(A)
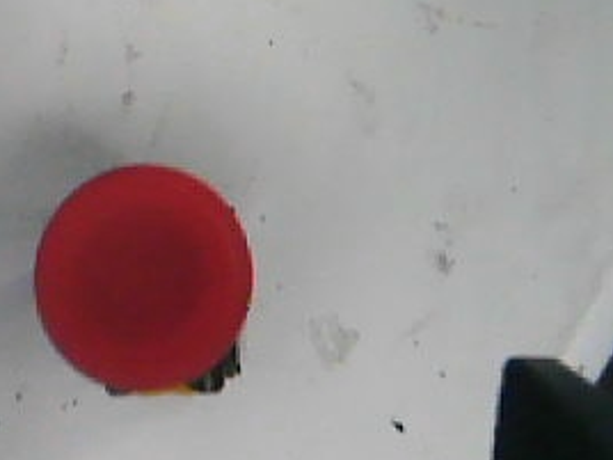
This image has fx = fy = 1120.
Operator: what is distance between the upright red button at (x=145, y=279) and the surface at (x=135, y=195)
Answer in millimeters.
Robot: 15 mm.
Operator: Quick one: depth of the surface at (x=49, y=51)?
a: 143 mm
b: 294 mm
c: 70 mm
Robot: b
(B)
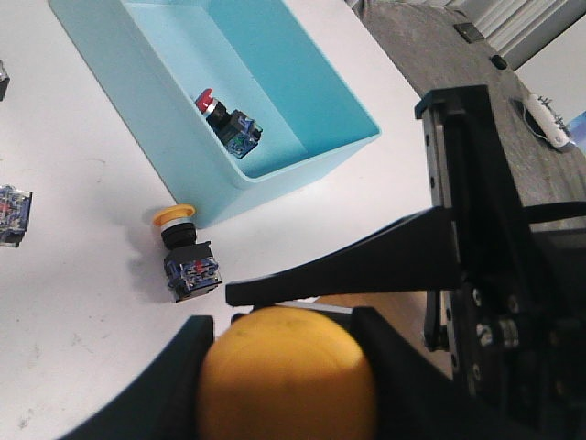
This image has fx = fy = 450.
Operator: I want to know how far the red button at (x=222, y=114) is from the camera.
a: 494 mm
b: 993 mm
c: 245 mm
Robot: a
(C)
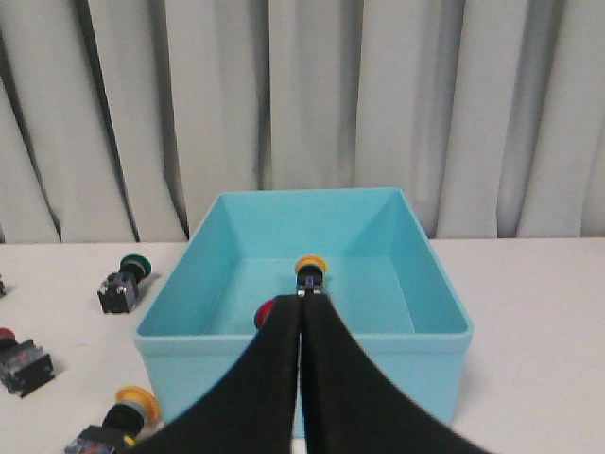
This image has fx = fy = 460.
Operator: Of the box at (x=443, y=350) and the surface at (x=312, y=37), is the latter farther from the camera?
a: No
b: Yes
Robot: b
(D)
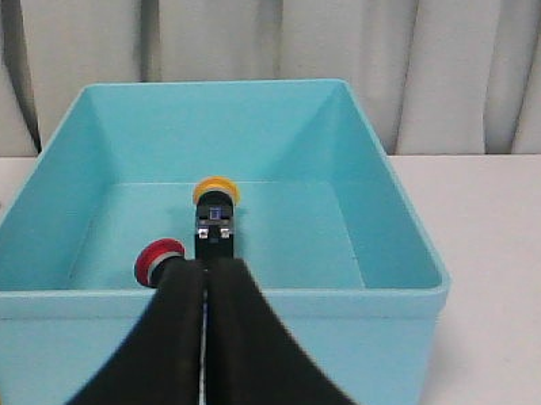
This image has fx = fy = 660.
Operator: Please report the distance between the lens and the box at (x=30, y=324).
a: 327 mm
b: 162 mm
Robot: a
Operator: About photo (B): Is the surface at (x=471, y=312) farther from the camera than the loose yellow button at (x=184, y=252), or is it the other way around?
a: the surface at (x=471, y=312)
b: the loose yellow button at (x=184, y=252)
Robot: b
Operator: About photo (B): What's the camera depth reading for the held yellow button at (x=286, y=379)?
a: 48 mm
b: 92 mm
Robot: b
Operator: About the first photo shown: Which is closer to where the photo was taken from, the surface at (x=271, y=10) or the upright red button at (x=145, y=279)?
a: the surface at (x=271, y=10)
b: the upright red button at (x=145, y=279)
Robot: b
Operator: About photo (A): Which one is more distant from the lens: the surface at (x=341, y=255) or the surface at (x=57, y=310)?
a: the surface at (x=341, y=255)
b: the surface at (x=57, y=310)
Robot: a
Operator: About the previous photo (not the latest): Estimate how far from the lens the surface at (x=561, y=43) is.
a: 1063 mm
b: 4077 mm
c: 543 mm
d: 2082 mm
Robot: c
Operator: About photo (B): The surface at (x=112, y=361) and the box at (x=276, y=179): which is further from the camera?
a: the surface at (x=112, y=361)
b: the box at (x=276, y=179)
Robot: b
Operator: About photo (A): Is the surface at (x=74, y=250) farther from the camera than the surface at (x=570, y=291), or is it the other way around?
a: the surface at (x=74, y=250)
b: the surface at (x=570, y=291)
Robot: b
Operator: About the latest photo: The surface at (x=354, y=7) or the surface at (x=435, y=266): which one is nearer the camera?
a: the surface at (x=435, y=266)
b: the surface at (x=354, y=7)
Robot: a
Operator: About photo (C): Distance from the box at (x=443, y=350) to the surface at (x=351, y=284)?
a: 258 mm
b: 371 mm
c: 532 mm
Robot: a
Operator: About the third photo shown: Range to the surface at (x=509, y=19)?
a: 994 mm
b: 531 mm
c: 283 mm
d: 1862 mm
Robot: b
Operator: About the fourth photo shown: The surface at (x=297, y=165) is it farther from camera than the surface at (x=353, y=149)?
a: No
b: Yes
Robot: b
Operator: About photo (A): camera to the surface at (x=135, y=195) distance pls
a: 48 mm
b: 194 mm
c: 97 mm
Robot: b
